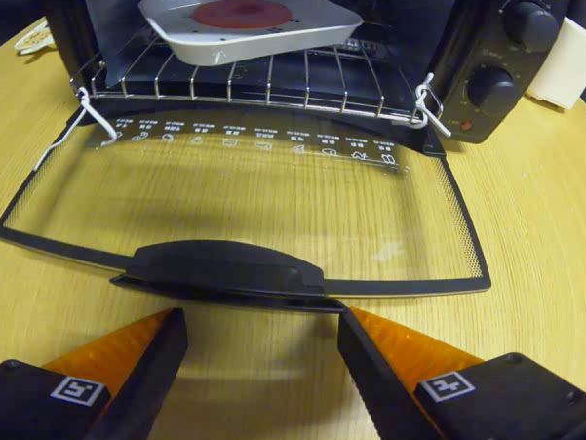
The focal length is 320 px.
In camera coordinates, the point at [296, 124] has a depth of 23 centimetres.
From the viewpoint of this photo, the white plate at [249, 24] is 17 centimetres away.
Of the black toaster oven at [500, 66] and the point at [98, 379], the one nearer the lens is the point at [98, 379].
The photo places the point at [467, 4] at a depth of 12 centimetres.
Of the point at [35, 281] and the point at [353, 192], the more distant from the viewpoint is the point at [353, 192].
